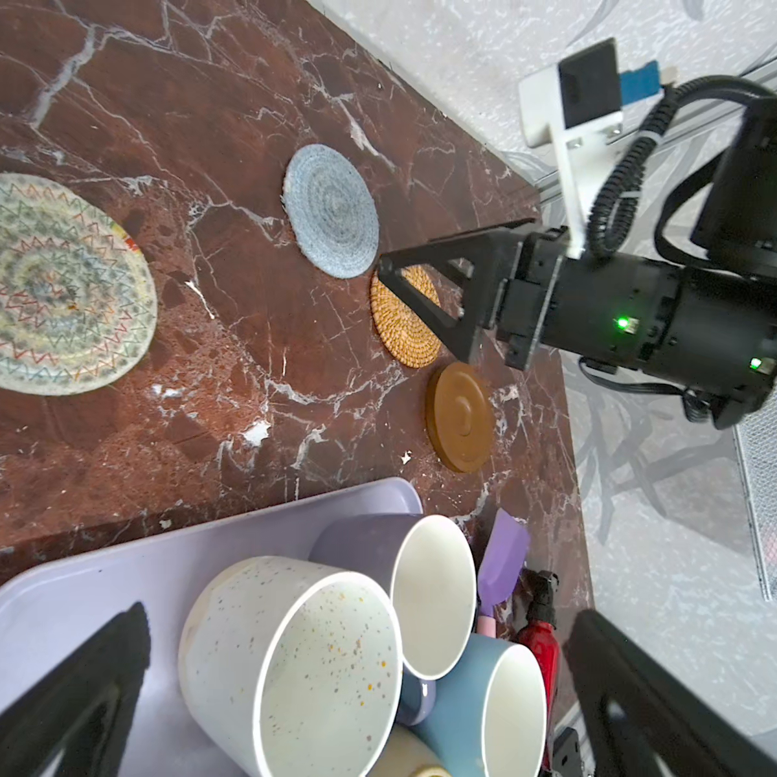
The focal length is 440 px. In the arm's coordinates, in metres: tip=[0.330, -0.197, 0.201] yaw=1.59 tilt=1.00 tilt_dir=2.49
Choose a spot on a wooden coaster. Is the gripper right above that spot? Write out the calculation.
Wooden coaster: at (408, 338)
Spot straight below the gripper: (98, 567)
Gap right in the image: about 0.245 m
Gap up in the image: about 0.175 m
Image right, in the arm's axes = (cos(yaw), sin(yaw)) = (cos(1.59), sin(1.59)) = (-0.019, 1.000)
Image up, in the arm's axes = (-sin(yaw), cos(yaw)) = (-1.000, -0.019)
Move = gap right * image right + gap up * image up = 0.245 * (-0.019, 1.000) + 0.175 * (-1.000, -0.019) = (-0.180, 0.242) m
Goal = tip + move = (0.330, -0.197) + (-0.180, 0.242) = (0.150, 0.045) m
Distance to move = sqrt((-0.180)^2 + 0.242^2) = 0.302 m
Lined up (within 0.02 m)? 0.302 >= 0.02, so no
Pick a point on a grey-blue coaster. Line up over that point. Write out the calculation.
Grey-blue coaster: at (326, 198)
Spot straight below the gripper: (98, 567)
Gap right in the image: about 0.137 m
Gap up in the image: about 0.264 m
Image right, in the arm's axes = (cos(yaw), sin(yaw)) = (cos(1.59), sin(1.59)) = (-0.019, 1.000)
Image up, in the arm's axes = (-sin(yaw), cos(yaw)) = (-1.000, -0.019)
Move = gap right * image right + gap up * image up = 0.137 * (-0.019, 1.000) + 0.264 * (-1.000, -0.019) = (-0.267, 0.132) m
Goal = tip + move = (0.330, -0.197) + (-0.267, 0.132) = (0.063, -0.065) m
Distance to move = sqrt((-0.267)^2 + 0.132^2) = 0.298 m
Lined up before the move (within 0.02 m)? 0.298 >= 0.02, so no
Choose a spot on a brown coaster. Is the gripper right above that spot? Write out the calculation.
Brown coaster: at (456, 414)
Spot straight below the gripper: (98, 567)
Gap right in the image: about 0.320 m
Gap up in the image: about 0.115 m
Image right, in the arm's axes = (cos(yaw), sin(yaw)) = (cos(1.59), sin(1.59)) = (-0.019, 1.000)
Image up, in the arm's axes = (-sin(yaw), cos(yaw)) = (-1.000, -0.019)
Move = gap right * image right + gap up * image up = 0.320 * (-0.019, 1.000) + 0.115 * (-1.000, -0.019) = (-0.121, 0.318) m
Goal = tip + move = (0.330, -0.197) + (-0.121, 0.318) = (0.209, 0.121) m
Distance to move = sqrt((-0.121)^2 + 0.318^2) = 0.340 m
Lined up (within 0.02 m)? 0.340 >= 0.02, so no
